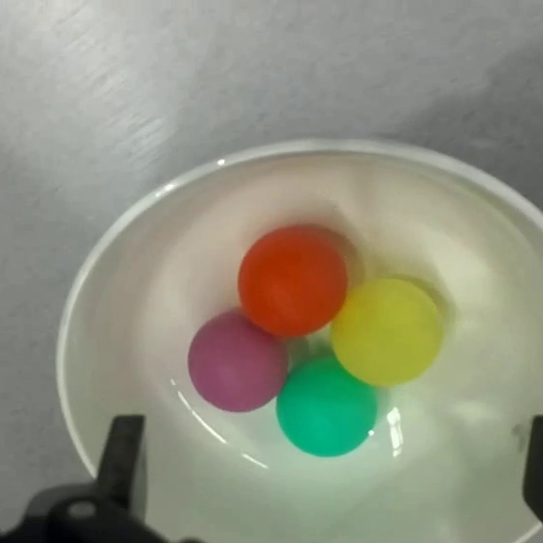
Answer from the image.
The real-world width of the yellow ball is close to 4 cm.
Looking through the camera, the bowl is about 28 cm away.
